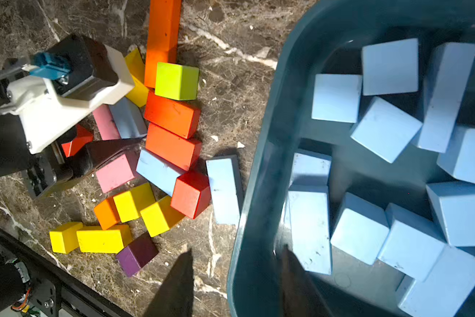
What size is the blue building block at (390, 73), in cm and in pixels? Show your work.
True size ≈ 3.0 cm
Opposite edges: (389, 42), (392, 93)
Size in pixels = √((392 − 389)² + (93 − 42)²) = 51 px
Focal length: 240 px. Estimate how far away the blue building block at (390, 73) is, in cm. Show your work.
Distance from the camera = focal length × true size / size in pixels = 240 × 3.0 / 51 = 14.1 cm
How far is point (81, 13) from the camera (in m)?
0.309
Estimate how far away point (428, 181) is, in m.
0.177
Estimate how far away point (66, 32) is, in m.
0.323
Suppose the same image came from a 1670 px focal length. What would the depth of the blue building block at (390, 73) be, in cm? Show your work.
Distance from the camera = focal length × true size / size in pixels = 1670 × 3.0 / 51 = 98.2 cm
